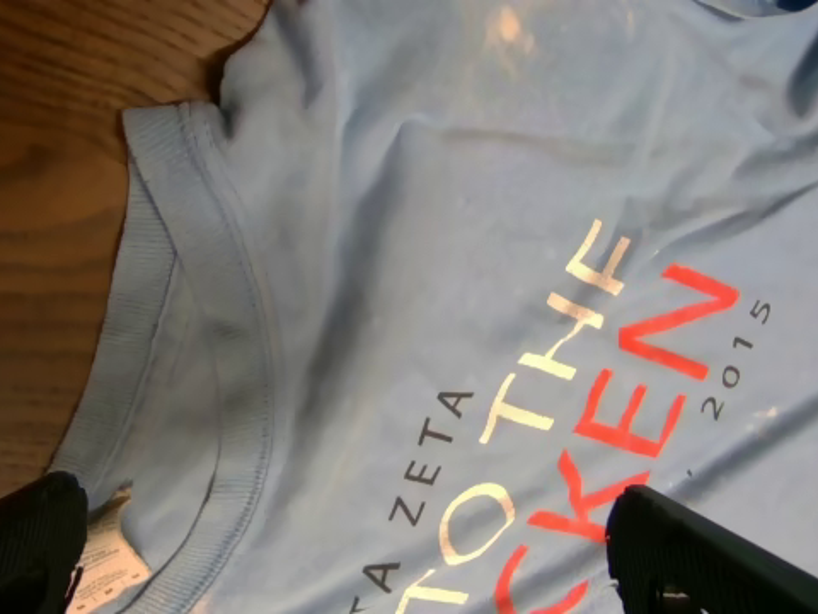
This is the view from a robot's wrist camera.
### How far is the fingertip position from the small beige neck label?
4.7 inches.

